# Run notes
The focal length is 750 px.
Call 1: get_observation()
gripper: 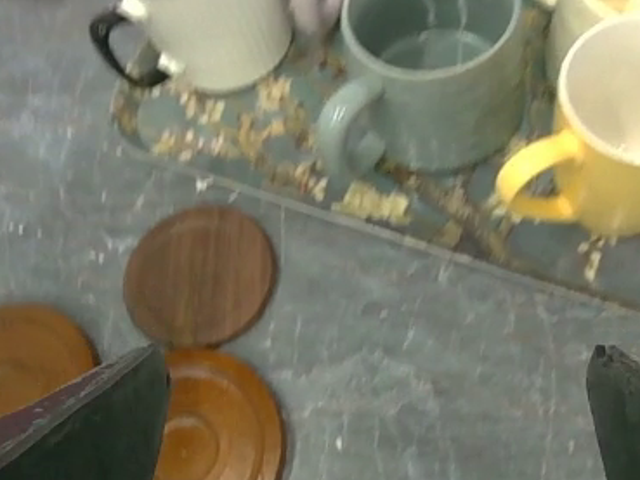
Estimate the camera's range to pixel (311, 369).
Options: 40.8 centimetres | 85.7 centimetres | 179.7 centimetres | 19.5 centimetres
40.8 centimetres
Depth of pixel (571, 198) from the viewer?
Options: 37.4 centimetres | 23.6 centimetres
37.4 centimetres
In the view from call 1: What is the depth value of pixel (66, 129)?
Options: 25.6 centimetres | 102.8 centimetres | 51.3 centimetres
51.3 centimetres
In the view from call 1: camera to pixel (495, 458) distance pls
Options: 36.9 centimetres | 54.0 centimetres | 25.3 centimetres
36.9 centimetres
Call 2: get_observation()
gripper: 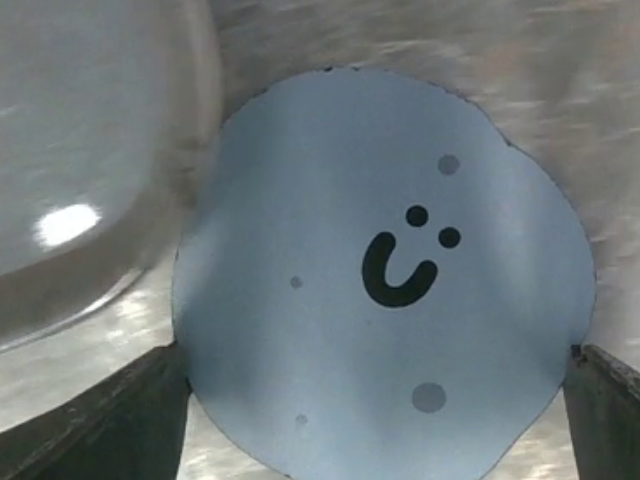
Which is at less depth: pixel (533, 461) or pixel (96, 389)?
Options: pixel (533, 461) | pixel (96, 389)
pixel (96, 389)
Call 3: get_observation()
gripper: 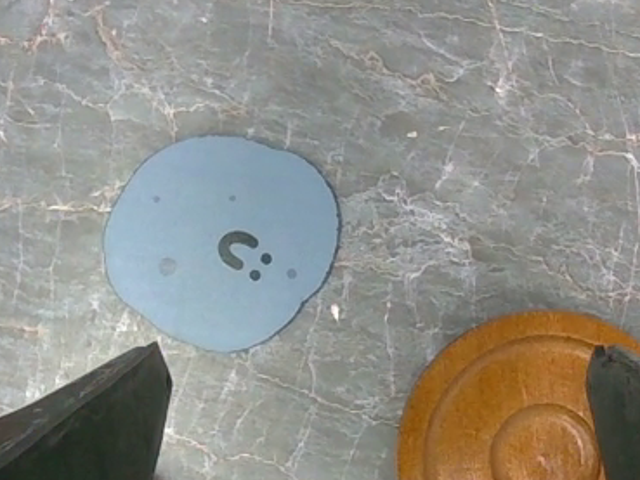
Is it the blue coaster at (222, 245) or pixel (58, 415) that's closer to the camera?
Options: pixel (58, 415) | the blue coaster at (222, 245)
pixel (58, 415)
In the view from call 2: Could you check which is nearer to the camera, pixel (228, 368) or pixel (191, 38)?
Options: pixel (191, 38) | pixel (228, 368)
pixel (191, 38)
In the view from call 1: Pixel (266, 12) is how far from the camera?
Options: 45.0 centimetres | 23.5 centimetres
45.0 centimetres
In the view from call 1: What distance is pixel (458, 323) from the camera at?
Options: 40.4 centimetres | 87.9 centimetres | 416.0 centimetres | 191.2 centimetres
40.4 centimetres
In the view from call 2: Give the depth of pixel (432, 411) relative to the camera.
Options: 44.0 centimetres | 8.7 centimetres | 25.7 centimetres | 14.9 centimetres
14.9 centimetres
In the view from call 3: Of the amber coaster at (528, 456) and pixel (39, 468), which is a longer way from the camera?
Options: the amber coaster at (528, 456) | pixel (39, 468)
the amber coaster at (528, 456)
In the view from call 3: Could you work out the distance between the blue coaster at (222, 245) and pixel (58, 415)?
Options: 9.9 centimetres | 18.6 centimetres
18.6 centimetres
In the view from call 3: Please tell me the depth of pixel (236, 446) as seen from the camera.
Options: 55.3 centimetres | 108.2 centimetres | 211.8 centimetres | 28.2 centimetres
28.2 centimetres
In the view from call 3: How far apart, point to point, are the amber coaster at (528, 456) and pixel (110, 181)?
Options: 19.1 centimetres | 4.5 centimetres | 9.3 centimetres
19.1 centimetres
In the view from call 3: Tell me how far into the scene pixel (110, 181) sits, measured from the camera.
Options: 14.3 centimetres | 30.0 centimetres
30.0 centimetres
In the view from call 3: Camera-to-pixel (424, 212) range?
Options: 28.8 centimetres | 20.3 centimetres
28.8 centimetres
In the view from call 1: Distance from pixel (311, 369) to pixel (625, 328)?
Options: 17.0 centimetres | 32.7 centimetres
17.0 centimetres
